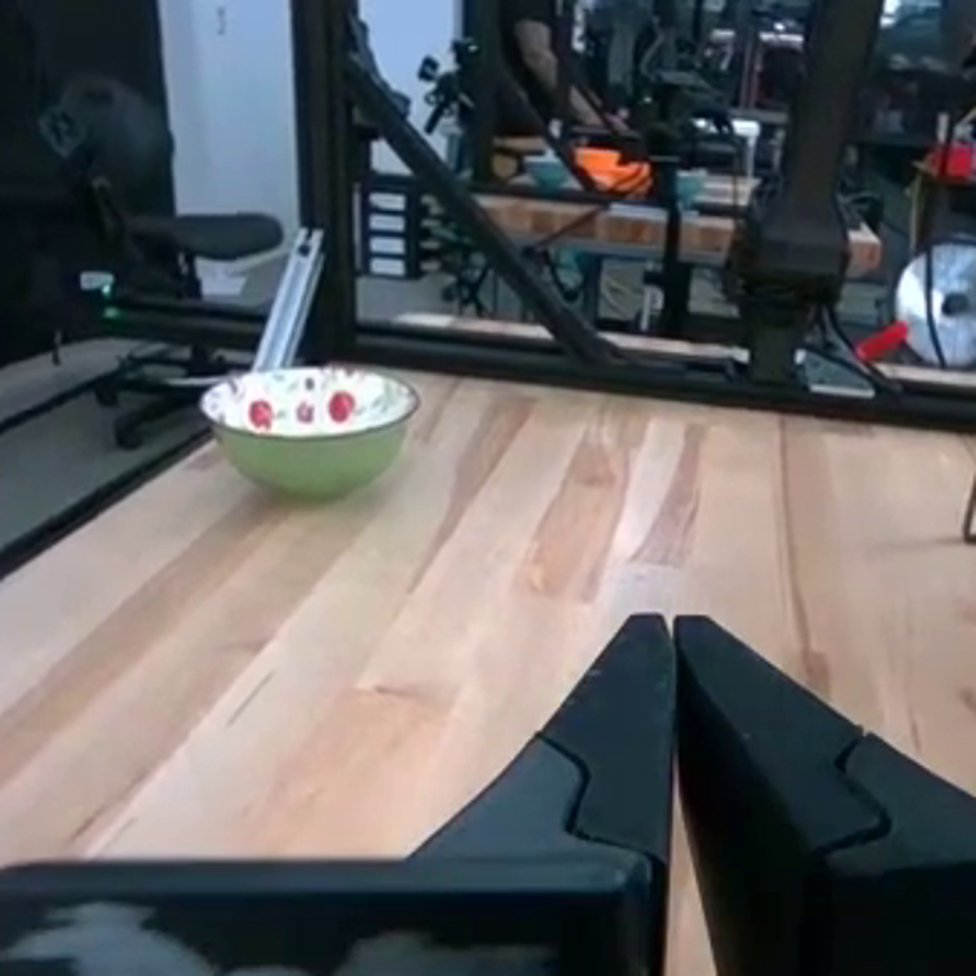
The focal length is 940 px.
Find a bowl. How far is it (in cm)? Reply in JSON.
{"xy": [275, 440], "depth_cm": 49.5}
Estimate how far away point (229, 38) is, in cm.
305.0
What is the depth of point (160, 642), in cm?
40.4
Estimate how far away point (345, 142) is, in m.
0.729
